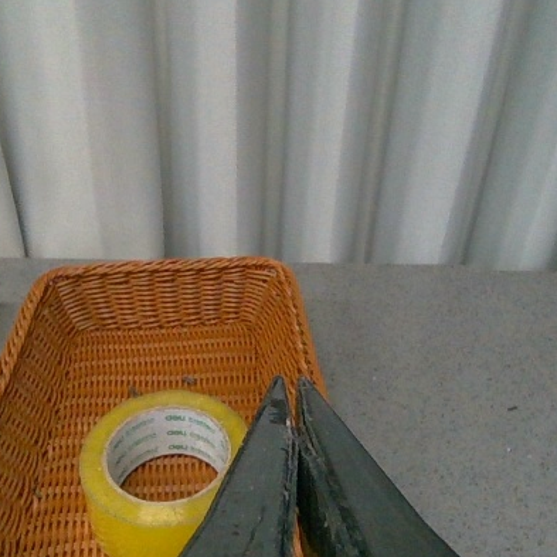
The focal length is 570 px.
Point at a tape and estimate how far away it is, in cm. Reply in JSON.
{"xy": [145, 533], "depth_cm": 31.1}
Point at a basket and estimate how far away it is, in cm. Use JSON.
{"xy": [107, 333], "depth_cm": 54.0}
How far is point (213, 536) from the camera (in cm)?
6.4
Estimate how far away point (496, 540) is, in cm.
37.2
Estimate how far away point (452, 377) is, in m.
0.51
